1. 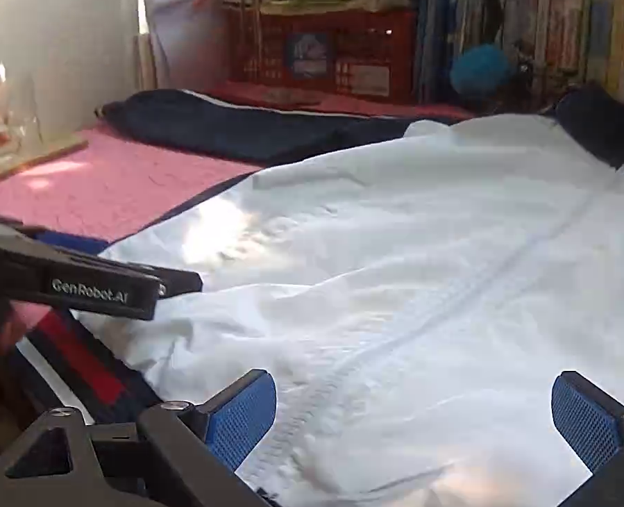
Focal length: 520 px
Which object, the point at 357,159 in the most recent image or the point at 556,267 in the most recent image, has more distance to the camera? the point at 357,159 in the most recent image
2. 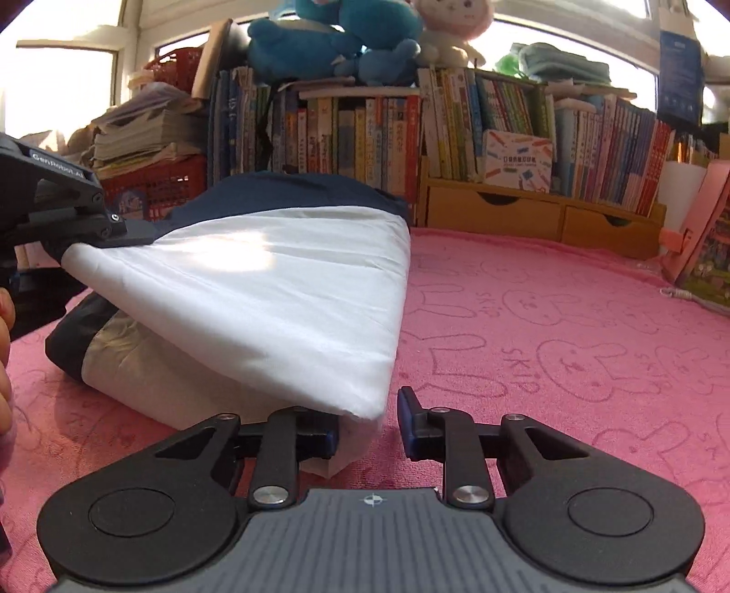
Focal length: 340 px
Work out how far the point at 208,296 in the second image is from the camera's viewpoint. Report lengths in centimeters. 11.3 cm
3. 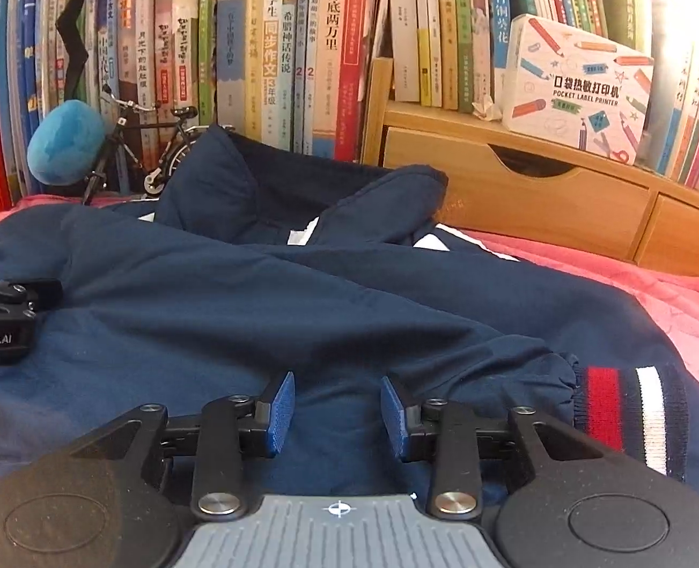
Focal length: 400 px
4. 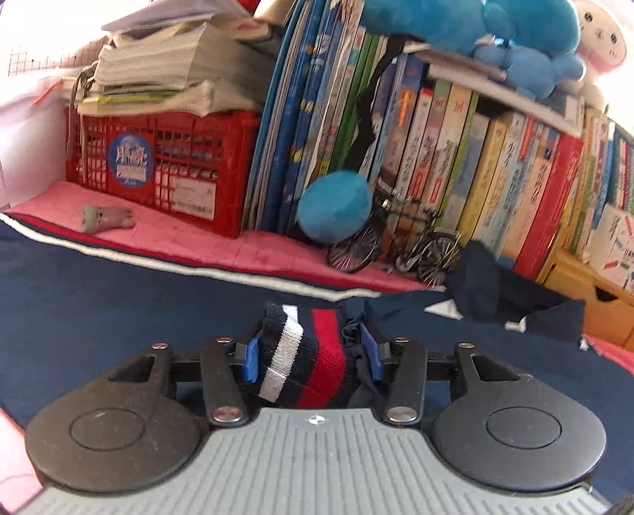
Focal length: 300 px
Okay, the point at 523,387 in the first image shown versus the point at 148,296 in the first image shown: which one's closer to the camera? the point at 523,387 in the first image shown
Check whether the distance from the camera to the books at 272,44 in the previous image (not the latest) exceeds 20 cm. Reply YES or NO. YES
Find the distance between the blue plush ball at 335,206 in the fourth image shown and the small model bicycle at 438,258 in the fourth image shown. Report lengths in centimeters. 13.1 cm
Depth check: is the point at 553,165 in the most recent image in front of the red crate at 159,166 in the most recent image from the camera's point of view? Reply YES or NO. YES
